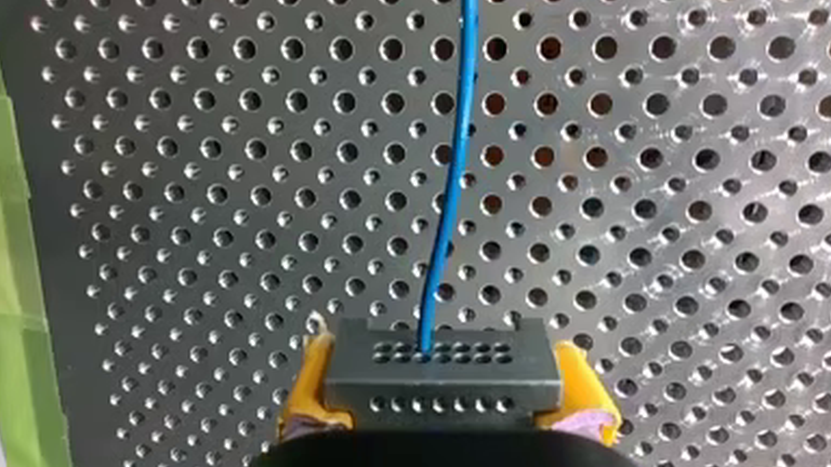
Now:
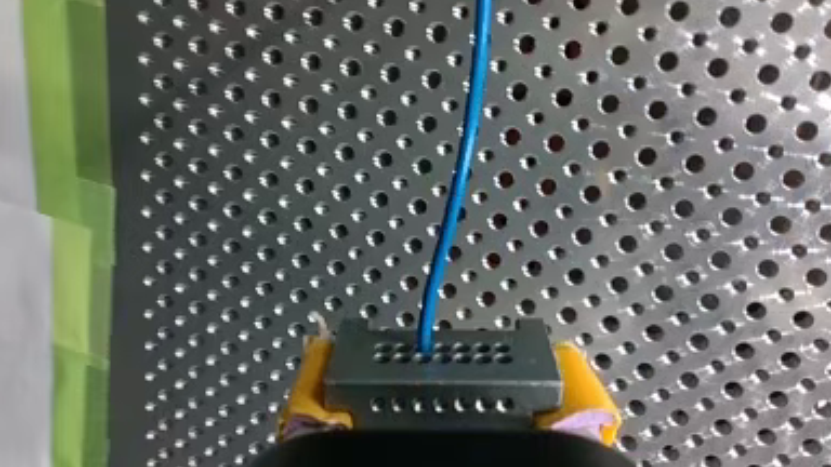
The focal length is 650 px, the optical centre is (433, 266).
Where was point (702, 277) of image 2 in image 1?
[761, 82]
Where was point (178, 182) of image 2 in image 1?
[87, 76]
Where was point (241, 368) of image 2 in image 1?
[206, 301]
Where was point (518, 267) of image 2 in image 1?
[528, 110]
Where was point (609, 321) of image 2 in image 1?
[648, 162]
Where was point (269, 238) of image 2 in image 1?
[212, 129]
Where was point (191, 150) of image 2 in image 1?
[95, 29]
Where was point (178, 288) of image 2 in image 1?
[113, 214]
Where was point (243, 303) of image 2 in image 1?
[195, 219]
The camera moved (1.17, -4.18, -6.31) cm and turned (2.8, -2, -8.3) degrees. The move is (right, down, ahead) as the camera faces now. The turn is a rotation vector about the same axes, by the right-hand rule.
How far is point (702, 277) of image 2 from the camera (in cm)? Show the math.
Same point in image 1: (761, 82)
Lens distortion: small
Without the rotation = (761, 82) rotated by (-2.8, 2, 8.3) degrees = (807, 164)
Parallax in y = 164 - 277 = -113 px
Pixels from centre = 164 - 266 = -102 px
Depth = (focal length * move down - pixels from centre * move ahead) / parallax = (650 * (-4.18) - (-102) * (-6.31)) / (-113) = (-2717 - 643.62) / (-113) = -3360.62 / (-113) = 29.7 cm
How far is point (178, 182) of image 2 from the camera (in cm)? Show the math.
Same point in image 1: (87, 76)
Lens distortion: small
Without the rotation = (87, 76) rotated by (-2.8, 2, 8.3) degrees = (148, 68)
Parallax in y = 68 - 182 = -114 px
Pixels from centre = 68 - 266 = -198 px
Depth = (focal length * move down - pixels from centre * move ahead) / parallax = (650 * (-4.18) - (-198) * (-6.31)) / (-114) = (-2717 - 1249.38) / (-114) = -3966.38 / (-114) = 34.8 cm
